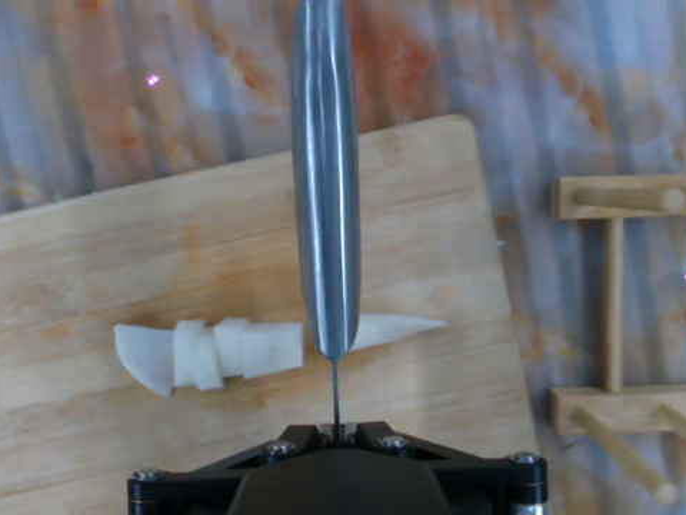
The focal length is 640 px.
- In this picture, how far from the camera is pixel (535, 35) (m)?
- The depth is 0.34 m.
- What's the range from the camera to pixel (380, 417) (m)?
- It's roughly 0.34 m from the lens.
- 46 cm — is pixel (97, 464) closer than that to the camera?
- Yes.
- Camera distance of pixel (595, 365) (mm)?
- Depth: 355 mm.
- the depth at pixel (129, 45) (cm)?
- Estimated at 34 cm.
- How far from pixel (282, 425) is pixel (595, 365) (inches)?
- My estimate is 7 in.
